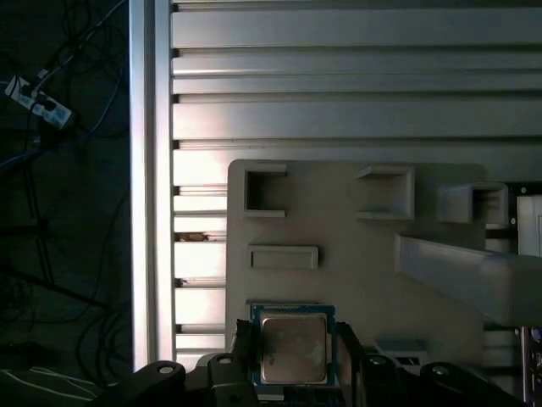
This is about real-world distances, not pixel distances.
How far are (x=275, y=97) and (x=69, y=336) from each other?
1.218 m

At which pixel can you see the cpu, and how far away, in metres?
(294,342), 0.150 metres

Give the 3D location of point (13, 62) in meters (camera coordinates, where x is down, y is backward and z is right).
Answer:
(-0.494, -1.122, -0.873)

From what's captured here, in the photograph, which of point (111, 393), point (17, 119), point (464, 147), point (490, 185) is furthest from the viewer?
point (17, 119)

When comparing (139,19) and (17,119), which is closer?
(139,19)

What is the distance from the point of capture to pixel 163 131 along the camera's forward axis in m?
0.288

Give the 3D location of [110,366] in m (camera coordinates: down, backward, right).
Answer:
(0.542, -1.134, -0.549)

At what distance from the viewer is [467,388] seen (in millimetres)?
94

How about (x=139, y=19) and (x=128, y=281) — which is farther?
(x=128, y=281)

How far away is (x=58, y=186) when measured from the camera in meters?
1.125

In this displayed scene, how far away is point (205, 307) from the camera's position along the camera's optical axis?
0.951ft

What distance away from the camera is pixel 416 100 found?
0.286 meters

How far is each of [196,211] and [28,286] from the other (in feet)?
3.839

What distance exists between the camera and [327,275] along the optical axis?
28.1 centimetres

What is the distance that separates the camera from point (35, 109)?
1084 mm

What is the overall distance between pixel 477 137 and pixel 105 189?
43.93 inches

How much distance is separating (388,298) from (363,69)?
195 mm

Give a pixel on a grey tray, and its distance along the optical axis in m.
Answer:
(365, 254), 0.281 m

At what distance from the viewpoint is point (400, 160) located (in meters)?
0.286
